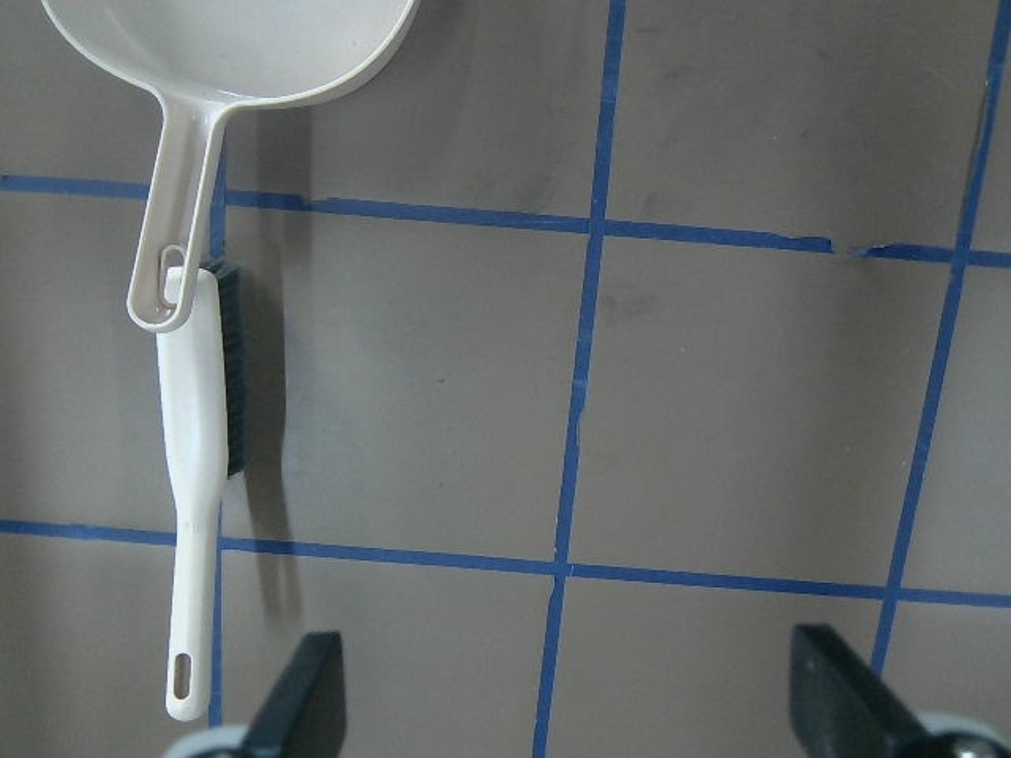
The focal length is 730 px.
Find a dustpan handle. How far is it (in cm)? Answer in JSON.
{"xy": [174, 232], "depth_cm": 40.3}
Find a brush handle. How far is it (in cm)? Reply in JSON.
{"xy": [191, 356], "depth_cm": 43.8}
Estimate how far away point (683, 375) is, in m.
0.496
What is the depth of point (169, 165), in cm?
40.0
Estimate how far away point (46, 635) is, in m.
0.536
